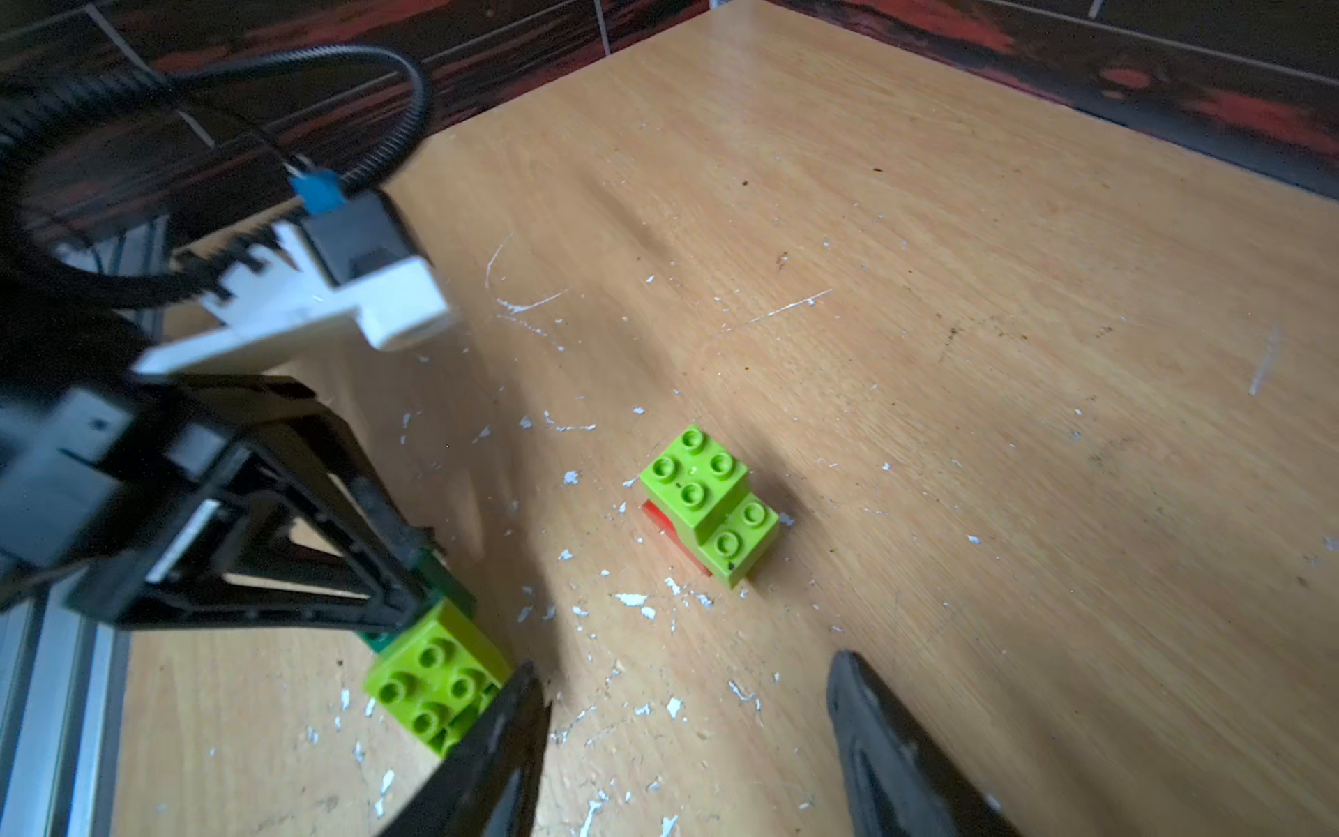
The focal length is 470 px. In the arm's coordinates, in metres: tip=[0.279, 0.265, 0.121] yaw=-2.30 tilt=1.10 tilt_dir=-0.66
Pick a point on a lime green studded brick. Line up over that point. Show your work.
Lime green studded brick: pixel (694, 480)
Where the gripper would land: (717, 730)
Gap right in the image ≈ -0.002 m
Gap up in the image ≈ 0.073 m
Image right, in the arm's axes = (cos(yaw), sin(yaw)) = (cos(-2.30), sin(-2.30)) = (-0.666, -0.746)
Image up, in the arm's axes = (-sin(yaw), cos(yaw)) = (0.746, -0.666)
Move = gap right × image right + gap up × image up = -0.002 × (-0.666, -0.746) + 0.073 × (0.746, -0.666) = (0.056, -0.047) m
Target = tip + move = (0.279, 0.265) + (0.056, -0.047) = (0.335, 0.218) m
Distance to move = √(0.056² + (-0.047)²) = 0.073 m
Lined up before the move (within 0.02 m)? 0.073 ≥ 0.02, so no
